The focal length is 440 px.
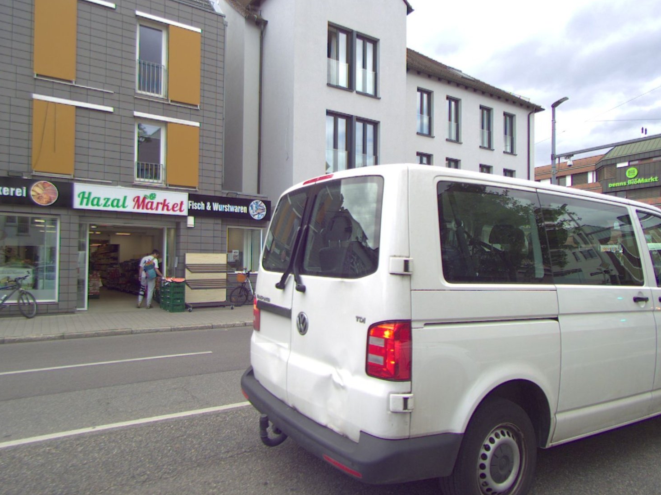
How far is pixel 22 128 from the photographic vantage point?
10909 mm

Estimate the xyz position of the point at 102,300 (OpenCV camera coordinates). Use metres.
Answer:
(-6.79, 1.53, 12.87)

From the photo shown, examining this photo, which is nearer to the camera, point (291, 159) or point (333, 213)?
point (333, 213)

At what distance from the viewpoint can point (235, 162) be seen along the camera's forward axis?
17418 millimetres

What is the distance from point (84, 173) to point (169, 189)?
7.29ft

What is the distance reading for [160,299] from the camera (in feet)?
42.1

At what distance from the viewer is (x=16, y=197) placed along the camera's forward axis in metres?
10.7

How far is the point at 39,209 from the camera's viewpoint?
11218mm

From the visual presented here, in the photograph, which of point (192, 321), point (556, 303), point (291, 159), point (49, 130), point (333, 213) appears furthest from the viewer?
point (291, 159)

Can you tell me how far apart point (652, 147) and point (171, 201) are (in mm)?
61041

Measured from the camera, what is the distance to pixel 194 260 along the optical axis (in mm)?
13133

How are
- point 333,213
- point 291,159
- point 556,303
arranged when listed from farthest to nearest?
point 291,159 > point 333,213 > point 556,303

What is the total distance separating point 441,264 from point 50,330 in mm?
8655

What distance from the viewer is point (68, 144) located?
11422 millimetres

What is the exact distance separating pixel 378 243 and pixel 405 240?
138 millimetres

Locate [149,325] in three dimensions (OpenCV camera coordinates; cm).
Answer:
(-395, 163, 944)

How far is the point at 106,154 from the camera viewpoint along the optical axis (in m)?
12.0

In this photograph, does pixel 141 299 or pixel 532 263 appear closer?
pixel 532 263

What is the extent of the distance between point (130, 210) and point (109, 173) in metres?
1.13

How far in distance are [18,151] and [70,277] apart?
330 cm

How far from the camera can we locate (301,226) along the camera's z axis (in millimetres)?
2830

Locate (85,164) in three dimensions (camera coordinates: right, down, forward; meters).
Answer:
(-6.62, -2.15, 11.66)

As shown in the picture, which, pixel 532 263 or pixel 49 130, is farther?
pixel 49 130
